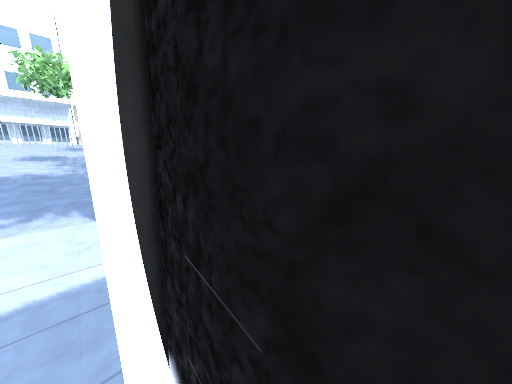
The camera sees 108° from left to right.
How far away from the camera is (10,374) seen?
1.061 m

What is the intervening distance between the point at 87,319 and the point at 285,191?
6.596 feet

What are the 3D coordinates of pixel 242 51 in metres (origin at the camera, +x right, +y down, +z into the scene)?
(-0.013, -0.131, 0.174)

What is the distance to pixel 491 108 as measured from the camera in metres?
0.074

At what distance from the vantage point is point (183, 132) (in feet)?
0.972

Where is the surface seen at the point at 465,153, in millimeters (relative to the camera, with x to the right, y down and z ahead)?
(91, -17, 81)

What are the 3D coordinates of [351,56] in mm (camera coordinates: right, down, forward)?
(55, -78, 108)

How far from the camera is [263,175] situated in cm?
17.5

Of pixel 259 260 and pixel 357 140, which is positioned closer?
pixel 357 140

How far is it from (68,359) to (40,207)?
11.803ft

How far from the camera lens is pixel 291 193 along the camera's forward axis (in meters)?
0.154

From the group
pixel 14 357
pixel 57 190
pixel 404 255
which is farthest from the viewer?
pixel 57 190

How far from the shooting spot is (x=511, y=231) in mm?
75

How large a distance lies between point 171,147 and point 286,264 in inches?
11.54

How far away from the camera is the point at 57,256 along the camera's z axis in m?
2.001

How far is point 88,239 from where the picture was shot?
233.4 cm

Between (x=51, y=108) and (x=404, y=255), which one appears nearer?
(x=404, y=255)

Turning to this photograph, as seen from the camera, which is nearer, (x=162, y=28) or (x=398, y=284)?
(x=398, y=284)

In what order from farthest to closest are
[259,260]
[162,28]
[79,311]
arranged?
[79,311]
[162,28]
[259,260]

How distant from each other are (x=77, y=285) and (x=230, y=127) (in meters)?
2.325

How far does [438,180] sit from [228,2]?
0.228 m

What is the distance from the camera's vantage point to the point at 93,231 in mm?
2514

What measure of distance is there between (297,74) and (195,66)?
0.170 m
